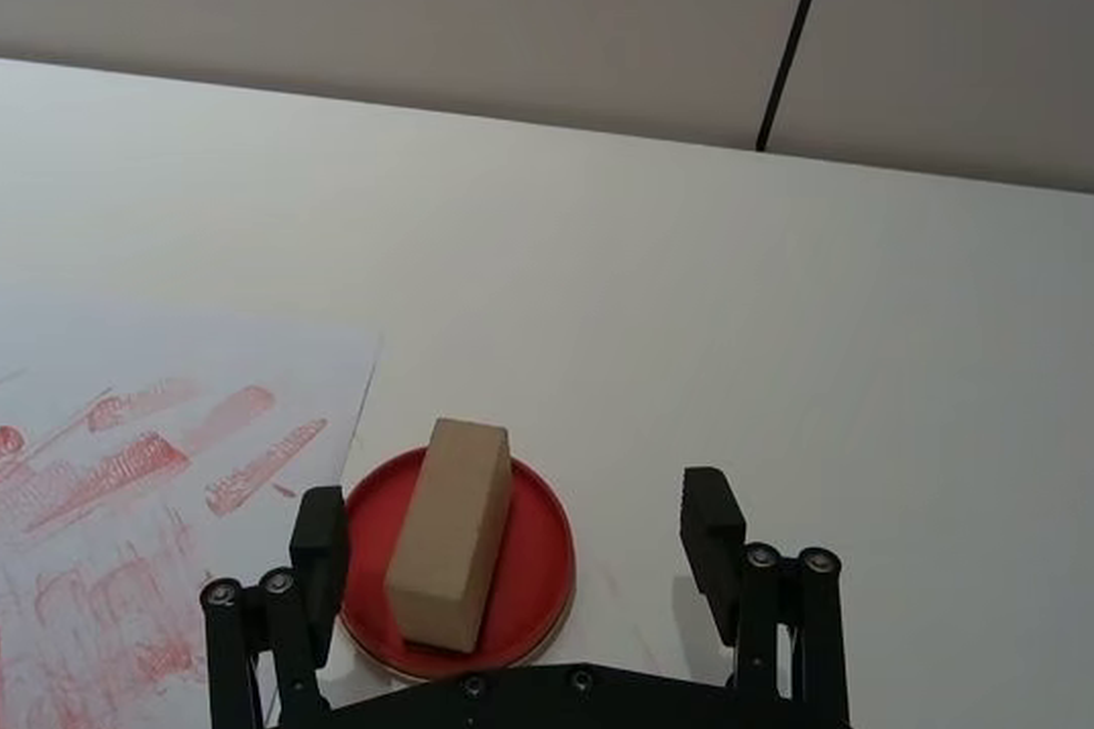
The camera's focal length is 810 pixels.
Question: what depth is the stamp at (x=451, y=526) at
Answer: About 18.8 centimeters from the camera.

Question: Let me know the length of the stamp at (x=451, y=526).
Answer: It's about 5.5 centimeters long.

